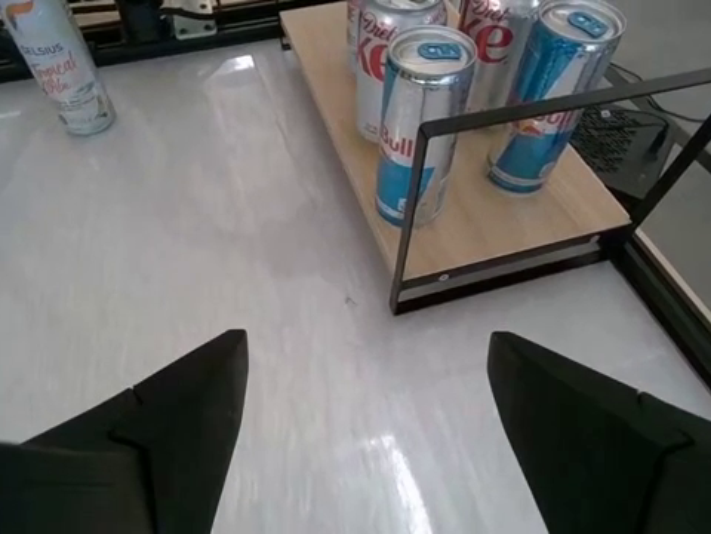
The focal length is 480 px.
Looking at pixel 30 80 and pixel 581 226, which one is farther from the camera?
pixel 30 80

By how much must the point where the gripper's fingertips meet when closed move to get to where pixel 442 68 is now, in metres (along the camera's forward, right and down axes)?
(0.164, 0.044, -0.131)

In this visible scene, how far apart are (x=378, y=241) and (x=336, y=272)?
0.05m

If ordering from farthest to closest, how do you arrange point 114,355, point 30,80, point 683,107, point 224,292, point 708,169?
1. point 683,107
2. point 708,169
3. point 30,80
4. point 224,292
5. point 114,355

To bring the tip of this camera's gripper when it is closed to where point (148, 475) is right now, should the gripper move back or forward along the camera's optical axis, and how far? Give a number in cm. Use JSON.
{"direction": "back", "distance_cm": 5.1}

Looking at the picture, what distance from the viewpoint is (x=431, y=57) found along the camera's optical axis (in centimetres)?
27.9

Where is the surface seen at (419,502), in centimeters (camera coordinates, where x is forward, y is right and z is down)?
(30.3, 4.0, 14.8)

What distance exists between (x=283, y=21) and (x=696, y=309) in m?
0.50

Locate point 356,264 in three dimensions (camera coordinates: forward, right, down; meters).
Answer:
(0.411, 0.000, -0.002)

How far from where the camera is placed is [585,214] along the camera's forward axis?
38.7 cm

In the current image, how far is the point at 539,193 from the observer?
0.40 metres

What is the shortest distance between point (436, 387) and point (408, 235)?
12.0 cm

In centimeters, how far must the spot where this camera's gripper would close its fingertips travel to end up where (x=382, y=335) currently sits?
26.5

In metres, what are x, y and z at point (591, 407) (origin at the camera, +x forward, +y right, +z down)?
(0.073, 0.035, 0.021)

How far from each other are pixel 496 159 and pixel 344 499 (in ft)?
0.91

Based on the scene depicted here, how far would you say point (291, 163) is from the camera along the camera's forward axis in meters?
0.48

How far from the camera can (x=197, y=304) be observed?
38.2 centimetres

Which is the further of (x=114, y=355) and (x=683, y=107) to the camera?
(x=683, y=107)

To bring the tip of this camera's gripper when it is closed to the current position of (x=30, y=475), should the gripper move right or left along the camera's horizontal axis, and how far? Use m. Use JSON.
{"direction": "left", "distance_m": 0.031}

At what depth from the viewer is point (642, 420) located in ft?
0.22

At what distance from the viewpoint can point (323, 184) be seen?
46.4 centimetres

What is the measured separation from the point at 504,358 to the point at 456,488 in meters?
0.25

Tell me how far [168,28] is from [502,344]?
631 millimetres

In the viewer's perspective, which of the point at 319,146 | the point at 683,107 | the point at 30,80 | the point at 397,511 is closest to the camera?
the point at 397,511

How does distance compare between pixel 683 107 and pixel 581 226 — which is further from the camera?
pixel 683 107

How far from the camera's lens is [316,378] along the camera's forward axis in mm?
349

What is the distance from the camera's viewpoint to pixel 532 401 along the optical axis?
0.09 metres
